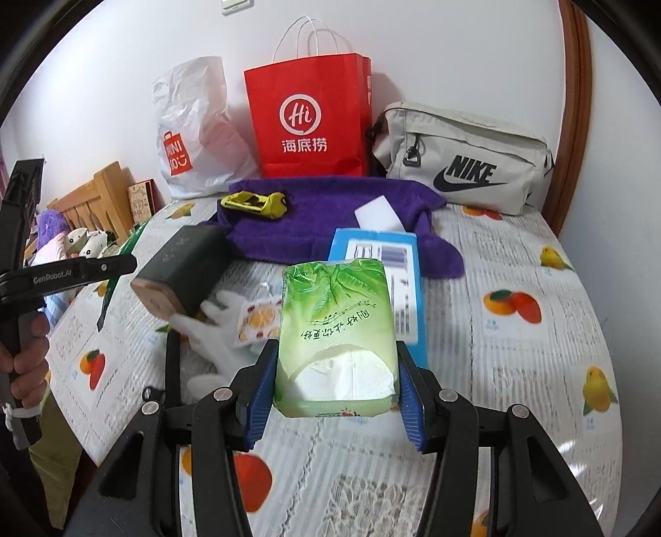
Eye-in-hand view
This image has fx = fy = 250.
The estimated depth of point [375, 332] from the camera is 10.2 cm.
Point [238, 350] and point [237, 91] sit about 62.2 cm from each other.
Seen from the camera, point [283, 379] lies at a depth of 9.5 cm.
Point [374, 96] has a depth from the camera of 44.8 cm.
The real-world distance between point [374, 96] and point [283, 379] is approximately 57.8 cm.
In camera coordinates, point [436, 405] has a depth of 7.0 cm.
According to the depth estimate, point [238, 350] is 21.0 cm from the camera.
